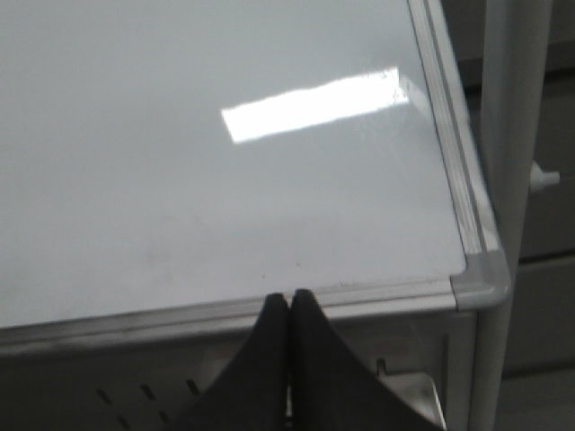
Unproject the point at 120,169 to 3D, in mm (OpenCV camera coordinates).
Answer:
(-117, -25, 304)

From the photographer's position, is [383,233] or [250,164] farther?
[250,164]

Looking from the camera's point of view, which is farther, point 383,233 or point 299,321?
point 383,233

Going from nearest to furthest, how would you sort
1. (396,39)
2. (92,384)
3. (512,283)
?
(512,283)
(396,39)
(92,384)

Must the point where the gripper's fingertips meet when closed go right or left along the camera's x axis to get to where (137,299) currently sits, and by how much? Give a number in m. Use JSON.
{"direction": "left", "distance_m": 0.098}

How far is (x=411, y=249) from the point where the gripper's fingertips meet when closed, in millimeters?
167

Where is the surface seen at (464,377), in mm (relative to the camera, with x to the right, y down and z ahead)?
(139, 137, 355)

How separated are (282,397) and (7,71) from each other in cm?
33.2

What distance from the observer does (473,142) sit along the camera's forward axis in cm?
27.4

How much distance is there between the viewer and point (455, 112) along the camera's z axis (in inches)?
11.14

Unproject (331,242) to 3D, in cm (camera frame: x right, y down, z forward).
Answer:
(2.6, 2.3, 27.6)

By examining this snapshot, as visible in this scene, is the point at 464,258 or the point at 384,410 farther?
the point at 464,258

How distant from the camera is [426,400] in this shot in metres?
0.364

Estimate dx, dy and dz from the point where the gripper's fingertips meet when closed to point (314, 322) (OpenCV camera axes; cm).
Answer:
(0.4, -0.7, -2.2)

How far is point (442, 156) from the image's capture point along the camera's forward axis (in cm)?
28.0

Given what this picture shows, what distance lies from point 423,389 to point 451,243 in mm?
166

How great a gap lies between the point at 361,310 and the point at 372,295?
0.011 meters

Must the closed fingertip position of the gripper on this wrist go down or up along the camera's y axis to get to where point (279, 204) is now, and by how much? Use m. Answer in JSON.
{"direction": "up", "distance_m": 0.033}

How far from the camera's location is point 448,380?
1.176ft

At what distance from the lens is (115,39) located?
0.315 m

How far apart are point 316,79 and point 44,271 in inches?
8.69

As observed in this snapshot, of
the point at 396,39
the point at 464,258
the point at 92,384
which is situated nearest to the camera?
the point at 464,258

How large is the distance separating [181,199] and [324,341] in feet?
0.742

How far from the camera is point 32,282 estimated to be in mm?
282

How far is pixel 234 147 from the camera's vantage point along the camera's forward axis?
0.302 m

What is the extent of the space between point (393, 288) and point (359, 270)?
0.074 feet

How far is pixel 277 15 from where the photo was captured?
321 millimetres
